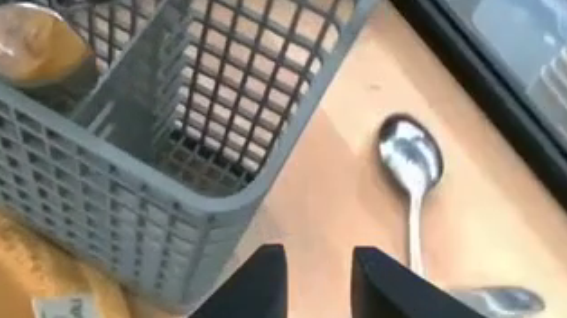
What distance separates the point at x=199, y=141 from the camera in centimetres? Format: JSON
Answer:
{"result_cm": 29.9}
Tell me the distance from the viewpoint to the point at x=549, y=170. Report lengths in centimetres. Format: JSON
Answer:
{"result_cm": 36.7}
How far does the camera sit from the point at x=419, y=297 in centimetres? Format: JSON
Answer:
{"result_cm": 8.0}
